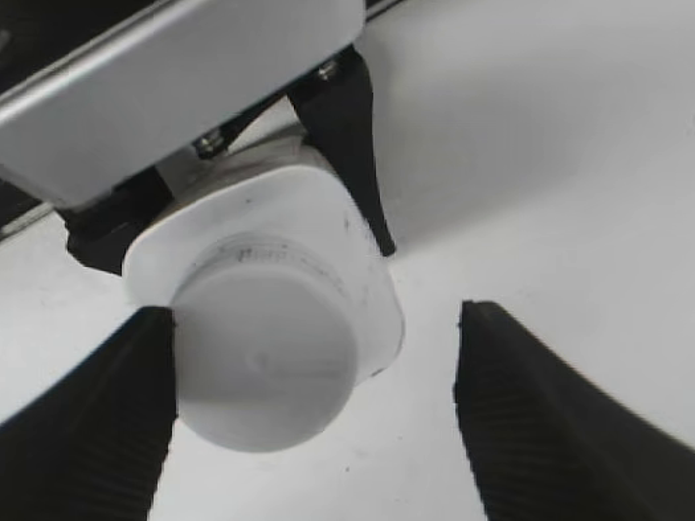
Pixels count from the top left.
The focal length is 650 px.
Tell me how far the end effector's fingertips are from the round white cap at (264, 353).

10 mm.

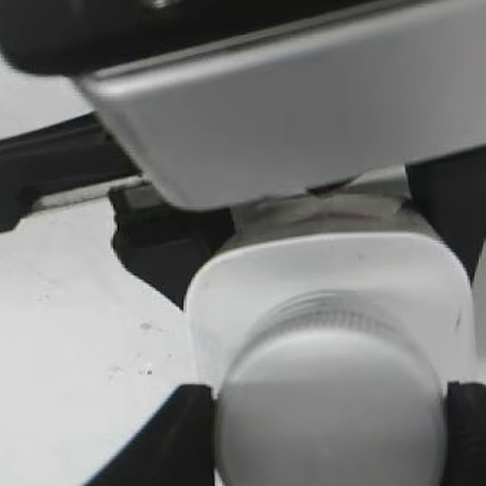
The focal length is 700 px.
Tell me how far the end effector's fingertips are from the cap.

13 mm.

